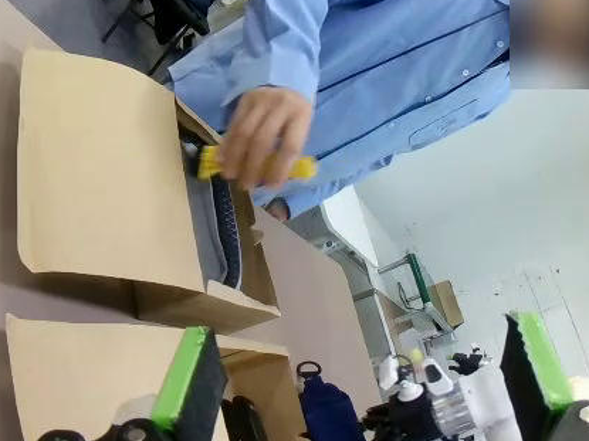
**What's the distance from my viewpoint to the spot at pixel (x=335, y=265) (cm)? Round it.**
It's about 130 cm away.

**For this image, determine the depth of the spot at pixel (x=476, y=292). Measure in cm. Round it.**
Looks like 377 cm.

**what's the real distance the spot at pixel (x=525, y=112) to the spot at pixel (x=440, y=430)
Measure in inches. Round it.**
Looks like 125 in.

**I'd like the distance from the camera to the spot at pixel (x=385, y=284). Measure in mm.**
Around 2456 mm.

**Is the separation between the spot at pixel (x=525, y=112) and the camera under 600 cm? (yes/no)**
Yes.

